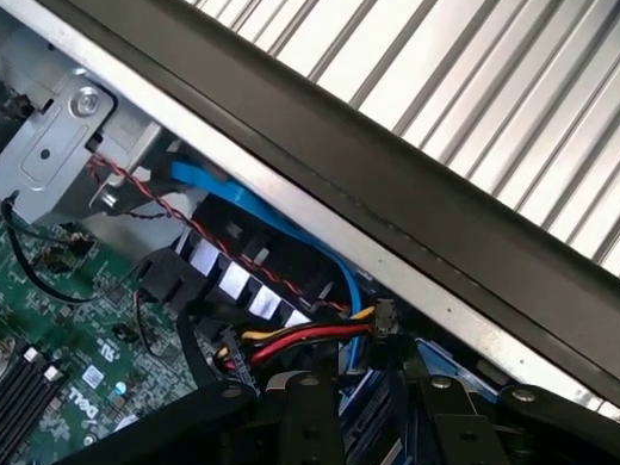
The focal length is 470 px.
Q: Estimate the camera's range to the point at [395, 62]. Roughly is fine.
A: around 35 cm
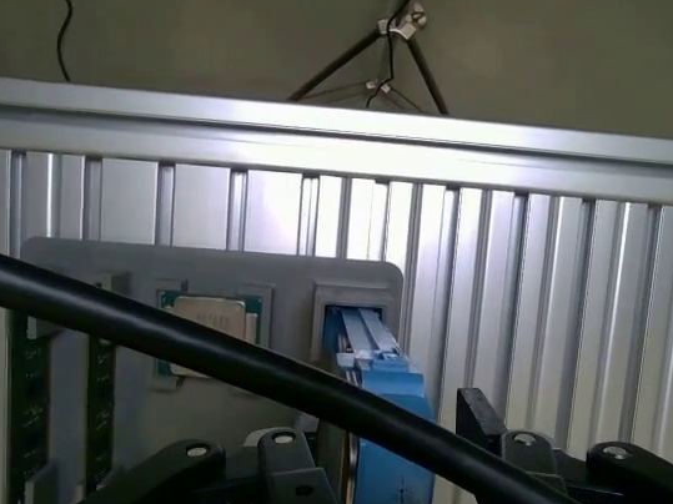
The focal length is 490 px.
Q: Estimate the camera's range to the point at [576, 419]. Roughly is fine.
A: around 28 cm
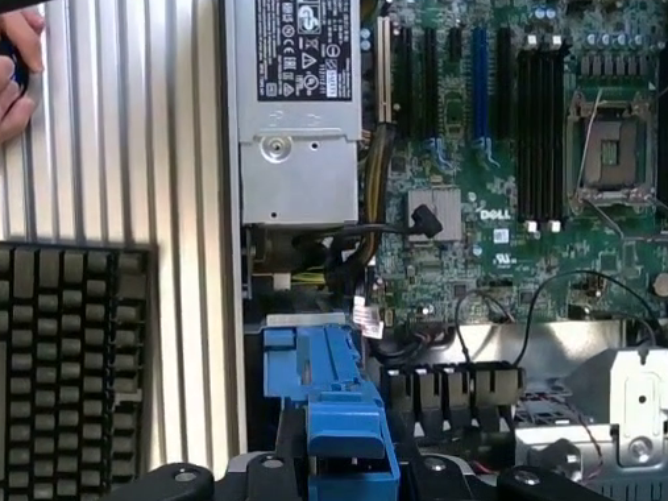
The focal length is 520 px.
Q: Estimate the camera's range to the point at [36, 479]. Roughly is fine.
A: around 39 cm
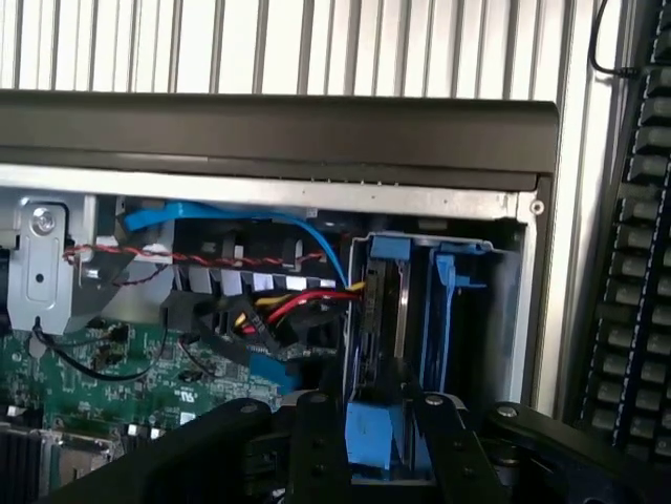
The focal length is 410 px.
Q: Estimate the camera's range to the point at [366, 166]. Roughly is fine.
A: around 16 cm
